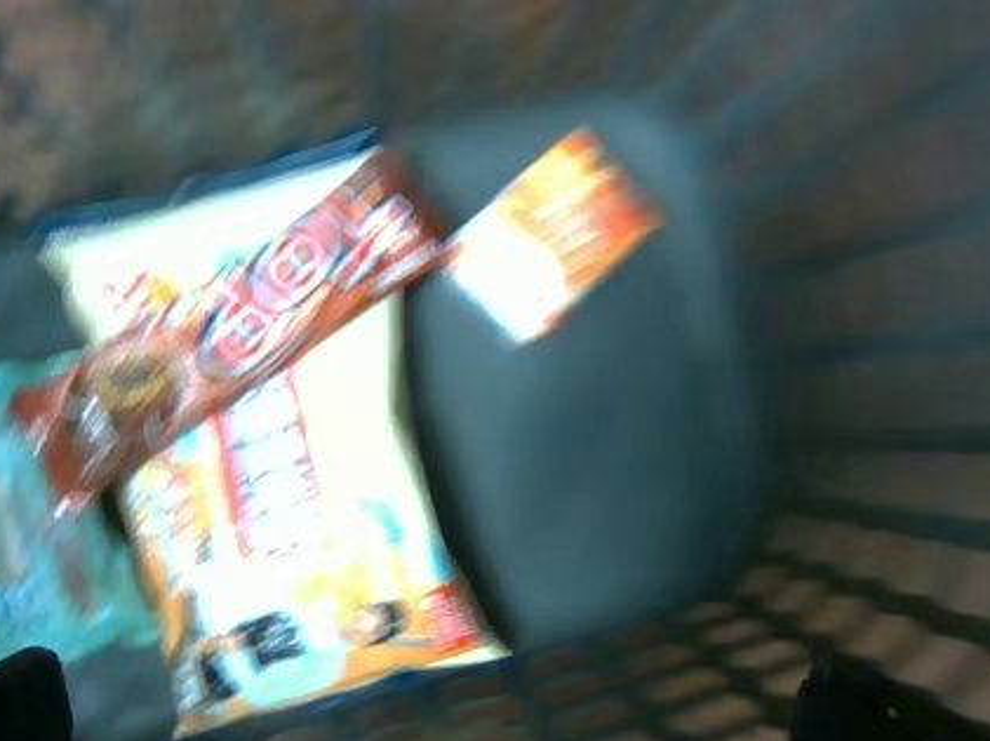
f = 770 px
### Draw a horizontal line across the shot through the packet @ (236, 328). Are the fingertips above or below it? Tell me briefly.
The fingertips appear below the packet @ (236, 328) in the shot.

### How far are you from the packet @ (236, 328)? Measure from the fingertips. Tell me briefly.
Distance is 0.216 m.

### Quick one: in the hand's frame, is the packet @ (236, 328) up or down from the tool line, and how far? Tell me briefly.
Shift 0.022 m down.

